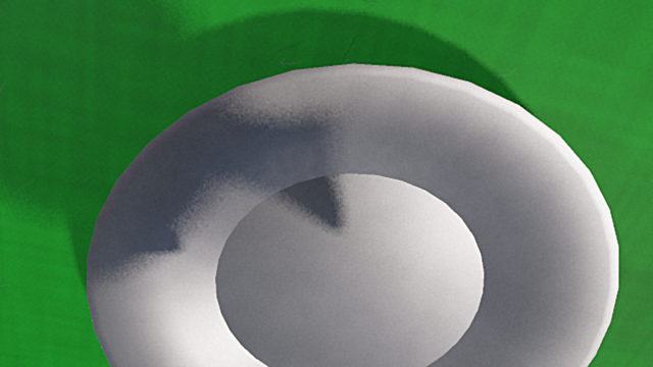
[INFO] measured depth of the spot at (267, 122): 0.124 m
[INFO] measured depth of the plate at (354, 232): 0.154 m
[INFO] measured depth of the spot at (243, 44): 0.130 m
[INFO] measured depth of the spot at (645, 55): 0.132 m
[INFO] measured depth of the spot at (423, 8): 0.126 m
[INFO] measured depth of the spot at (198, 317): 0.166 m
